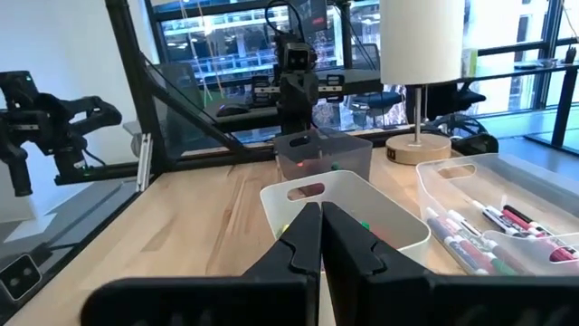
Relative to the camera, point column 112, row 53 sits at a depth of 283 centimeters.
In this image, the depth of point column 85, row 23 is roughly 274 centimeters.
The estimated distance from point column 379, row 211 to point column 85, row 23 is 346 centimeters.
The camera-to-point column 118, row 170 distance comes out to 78 centimeters.
